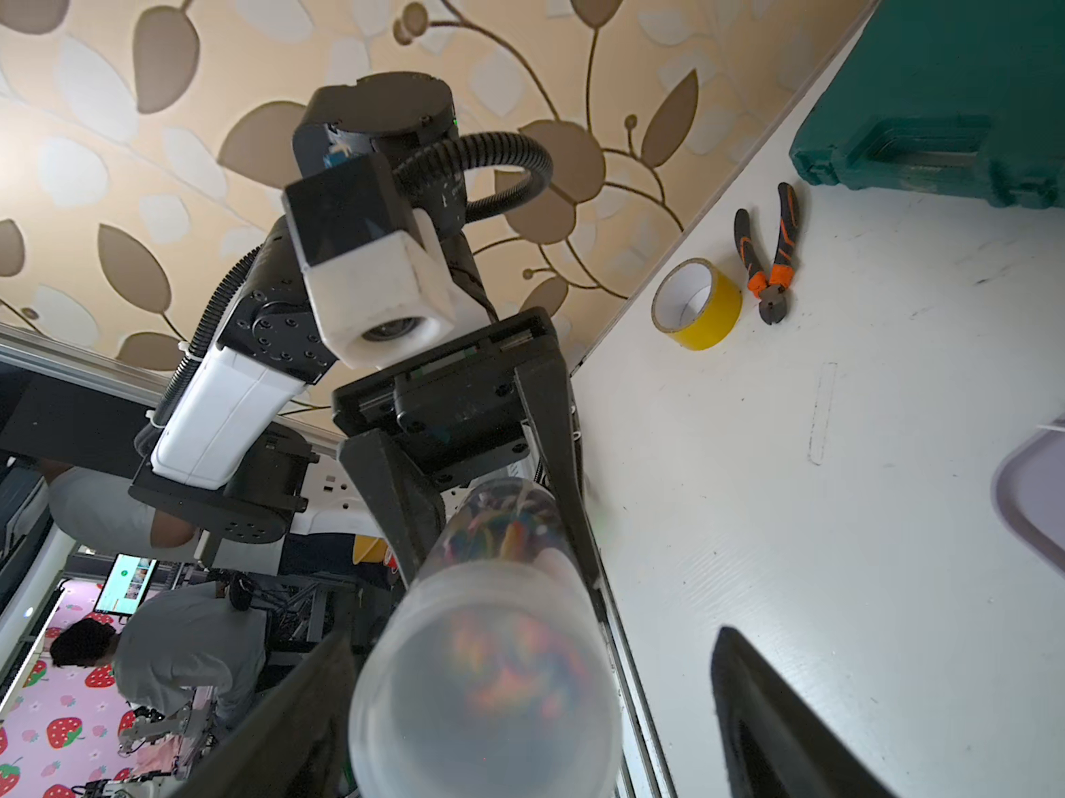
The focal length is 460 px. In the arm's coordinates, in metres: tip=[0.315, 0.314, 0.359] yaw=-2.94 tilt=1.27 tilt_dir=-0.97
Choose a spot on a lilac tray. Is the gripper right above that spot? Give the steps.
Lilac tray: at (1055, 494)
Going straight down, the gripper lands at: (522, 660)
Gap right in the picture ≈ 0.080 m
Gap up in the picture ≈ 0.103 m
Picture right, in the arm's axes = (cos(yaw), sin(yaw)) = (cos(-2.94), sin(-2.94)) = (-0.980, -0.200)
Picture up, in the arm's axes = (-sin(yaw), cos(yaw)) = (0.200, -0.980)
Move = gap right * picture right + gap up * picture up = 0.080 * (-0.980, -0.200) + 0.103 * (0.200, -0.980) = (-0.058, -0.117) m
Target = tip + move = (0.315, 0.314) + (-0.058, -0.117) = (0.257, 0.197) m
Distance to move = sqrt((-0.058)^2 + (-0.117)^2) = 0.131 m
Lined up (within 0.02 m)? 0.131 >= 0.02, so no
